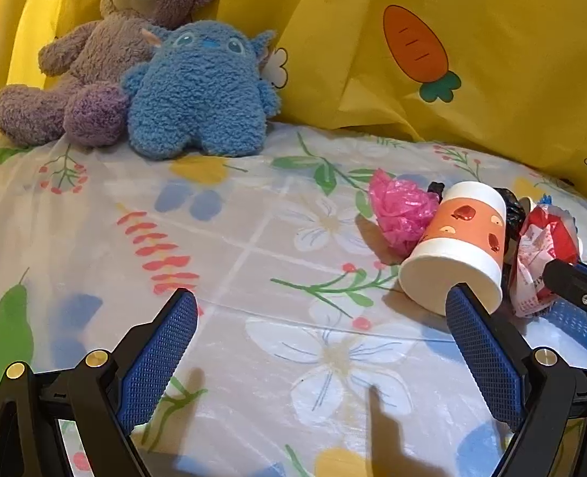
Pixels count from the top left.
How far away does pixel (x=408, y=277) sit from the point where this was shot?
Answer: 8.1 inches
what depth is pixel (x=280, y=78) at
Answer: 15.5 inches
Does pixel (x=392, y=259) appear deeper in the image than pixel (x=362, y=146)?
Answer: No
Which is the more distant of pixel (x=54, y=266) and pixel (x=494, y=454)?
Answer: Pixel (x=54, y=266)
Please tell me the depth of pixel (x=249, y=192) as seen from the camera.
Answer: 12.5 inches
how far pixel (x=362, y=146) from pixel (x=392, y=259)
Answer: 8.3 inches
